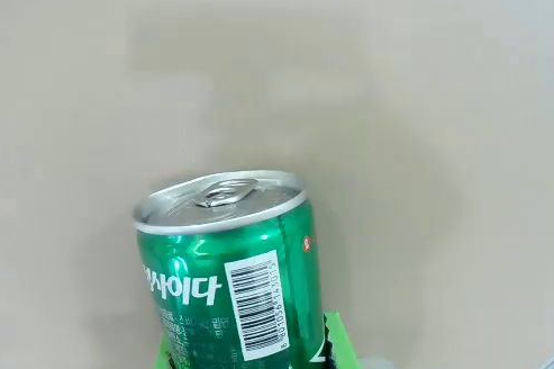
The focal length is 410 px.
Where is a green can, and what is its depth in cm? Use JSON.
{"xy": [227, 241], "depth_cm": 10.1}
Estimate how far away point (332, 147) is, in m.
0.139
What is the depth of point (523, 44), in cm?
12.5
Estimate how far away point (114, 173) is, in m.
0.137
